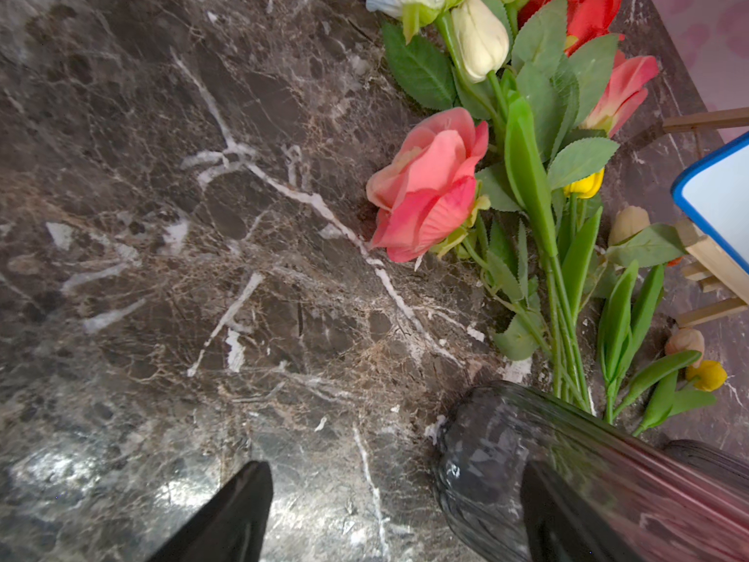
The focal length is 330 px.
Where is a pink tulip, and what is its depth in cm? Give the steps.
Location: (421, 190)
Opposite edges: (375, 247), (484, 122)
Span in pixels = sqrt((484 - 375)^2 + (247 - 122)^2) = 166 px
Real span ≈ 8.6 cm
Distance = focal length * real span / span in pixels = 330 * 8.6 / 166 = 17.1 cm
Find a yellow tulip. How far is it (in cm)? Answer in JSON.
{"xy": [706, 376], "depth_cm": 39.8}
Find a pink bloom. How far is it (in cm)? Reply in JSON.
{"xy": [625, 92], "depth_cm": 25.3}
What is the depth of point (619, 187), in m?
0.341
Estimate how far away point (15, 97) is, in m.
0.127
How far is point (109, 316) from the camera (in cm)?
14.0
